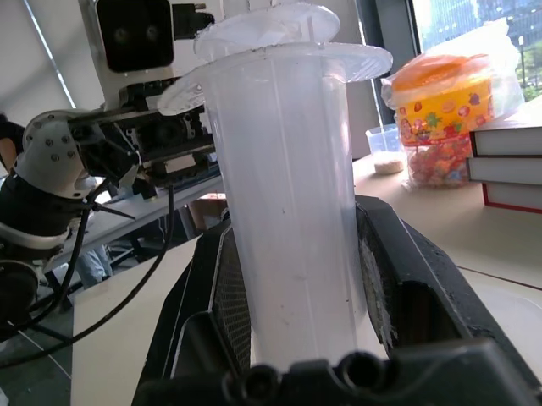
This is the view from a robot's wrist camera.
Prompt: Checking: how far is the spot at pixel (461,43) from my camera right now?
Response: 47.2cm.

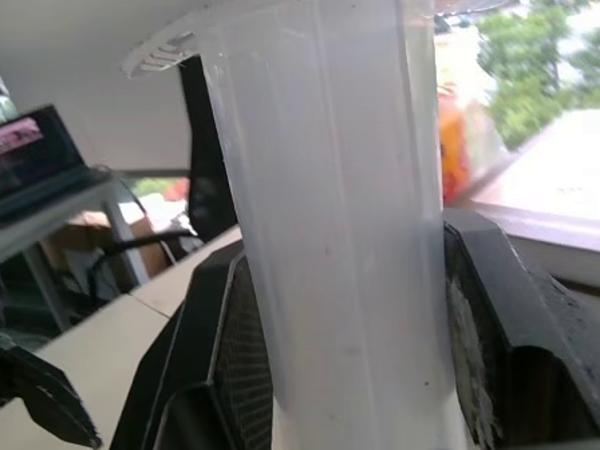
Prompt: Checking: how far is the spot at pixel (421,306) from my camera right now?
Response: 8.3cm.

